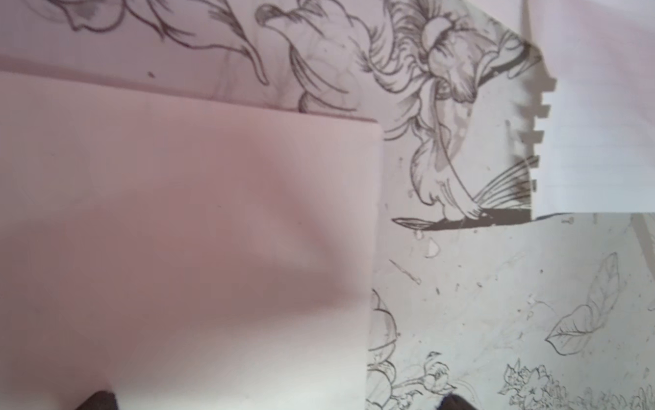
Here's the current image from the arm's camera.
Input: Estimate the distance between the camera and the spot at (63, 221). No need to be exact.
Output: 3 inches
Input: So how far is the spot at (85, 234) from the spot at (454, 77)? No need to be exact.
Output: 5 inches
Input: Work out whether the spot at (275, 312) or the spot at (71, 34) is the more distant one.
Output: The spot at (275, 312)
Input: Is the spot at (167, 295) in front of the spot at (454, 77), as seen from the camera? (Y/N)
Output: Y
